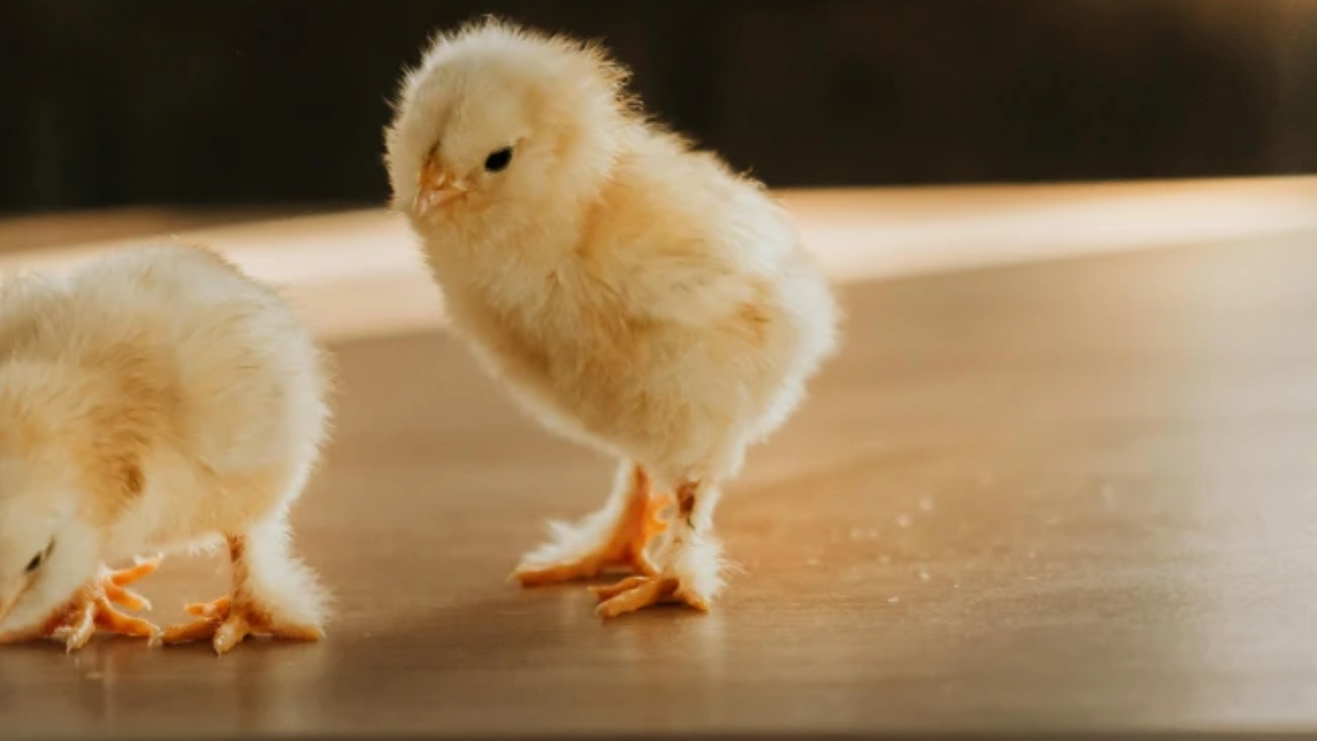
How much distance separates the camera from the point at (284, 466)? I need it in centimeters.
38.4 centimeters

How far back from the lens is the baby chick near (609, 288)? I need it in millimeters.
388 millimeters

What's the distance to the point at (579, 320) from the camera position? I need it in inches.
15.3 inches

